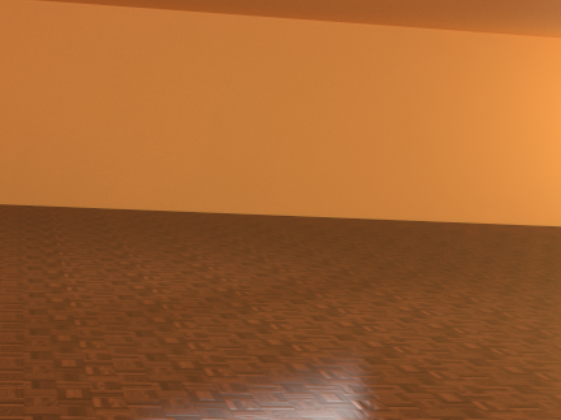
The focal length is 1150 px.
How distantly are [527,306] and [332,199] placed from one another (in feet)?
14.2

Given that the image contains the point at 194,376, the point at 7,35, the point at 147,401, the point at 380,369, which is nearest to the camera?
the point at 147,401

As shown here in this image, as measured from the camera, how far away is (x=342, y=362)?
439cm

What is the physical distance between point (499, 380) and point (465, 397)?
13.2 inches

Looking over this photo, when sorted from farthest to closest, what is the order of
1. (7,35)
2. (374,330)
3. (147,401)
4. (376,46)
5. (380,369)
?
1. (376,46)
2. (7,35)
3. (374,330)
4. (380,369)
5. (147,401)

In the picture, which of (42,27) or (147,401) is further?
(42,27)

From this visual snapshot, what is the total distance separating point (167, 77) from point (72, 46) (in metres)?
0.84

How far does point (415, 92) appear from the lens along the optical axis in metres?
10.3

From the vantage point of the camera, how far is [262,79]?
32.6 feet

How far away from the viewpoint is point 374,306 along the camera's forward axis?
569 centimetres

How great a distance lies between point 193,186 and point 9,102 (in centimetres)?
170

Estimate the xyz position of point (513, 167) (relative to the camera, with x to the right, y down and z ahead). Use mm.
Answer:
(2106, -392, 10534)

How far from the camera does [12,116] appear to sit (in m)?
9.51

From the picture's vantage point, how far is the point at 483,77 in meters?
10.4

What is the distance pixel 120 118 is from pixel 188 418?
6.48 meters

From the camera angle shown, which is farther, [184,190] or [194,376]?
[184,190]

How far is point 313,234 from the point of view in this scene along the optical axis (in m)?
8.72

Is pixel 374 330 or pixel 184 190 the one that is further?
pixel 184 190

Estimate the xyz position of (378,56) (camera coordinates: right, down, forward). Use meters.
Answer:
(0.86, -1.35, 10.16)

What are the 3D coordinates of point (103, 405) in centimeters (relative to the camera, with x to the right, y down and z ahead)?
(-55, 60, 356)

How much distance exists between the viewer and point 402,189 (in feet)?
33.9

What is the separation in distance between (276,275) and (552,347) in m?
1.98

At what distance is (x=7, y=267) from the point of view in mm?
6186
